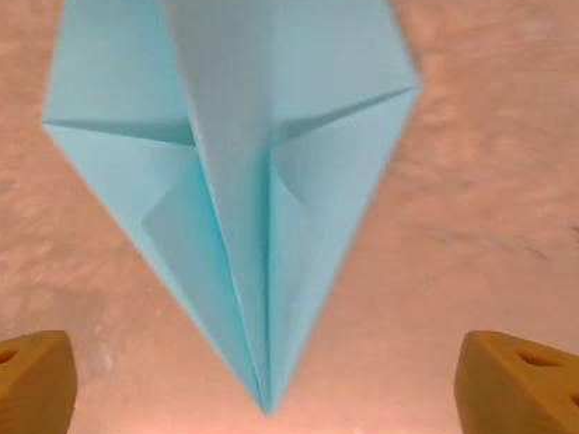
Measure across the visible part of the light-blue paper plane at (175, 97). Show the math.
Actual size ≈ 12.5 cm
Edge pixels: (50, 75), (397, 138)
Size in pixels = √((397 − 50)² + (138 − 75)²) = 353 px
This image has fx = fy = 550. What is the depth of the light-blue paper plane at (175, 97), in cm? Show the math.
Depth = focal length × actual size ÷ size in pixels = 550 × 12.5 ÷ 353 = 19.5 cm
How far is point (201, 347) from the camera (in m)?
0.21
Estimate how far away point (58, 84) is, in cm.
18.9
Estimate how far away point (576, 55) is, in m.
0.18
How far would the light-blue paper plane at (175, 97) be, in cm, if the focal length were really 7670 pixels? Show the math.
Depth = focal length × actual size ÷ size in pixels = 7670 × 12.5 ÷ 353 = 271.6 cm
